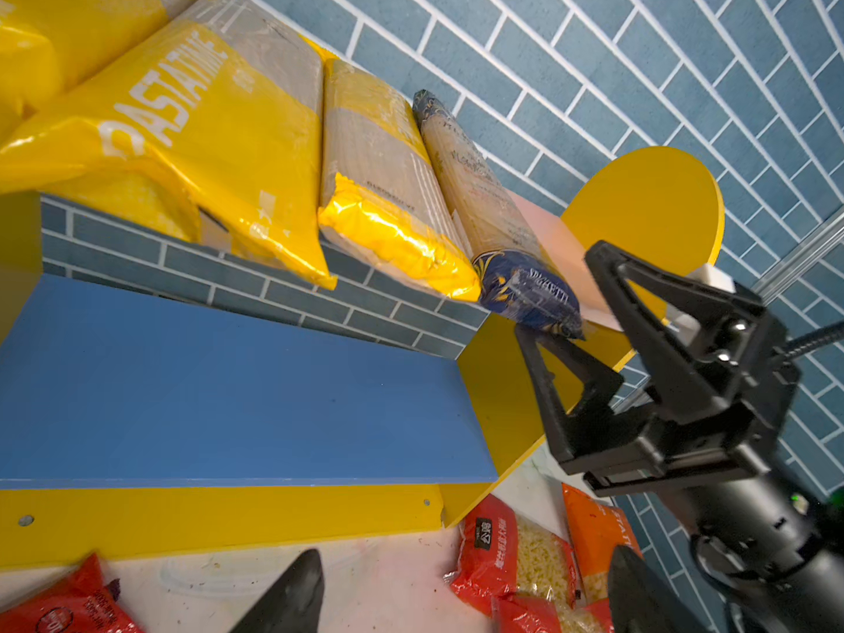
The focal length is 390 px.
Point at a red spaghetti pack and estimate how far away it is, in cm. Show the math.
Location: (515, 558)
Edges: (461, 537), (568, 604)
Apparent span = sqrt((568 - 461)^2 + (604 - 537)^2) = 126 px
Physical span: about 18.3 cm
Distance from the camera = focal length * physical span / apparent span = 390 * 18.3 / 126 = 56.6 cm
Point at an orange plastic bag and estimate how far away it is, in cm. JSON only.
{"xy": [601, 531], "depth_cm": 70.8}
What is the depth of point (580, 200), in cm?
49.0
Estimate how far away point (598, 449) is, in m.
0.179
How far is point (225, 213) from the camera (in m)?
0.124
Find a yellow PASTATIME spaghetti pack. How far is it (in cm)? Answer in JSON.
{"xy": [181, 142], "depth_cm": 12.4}
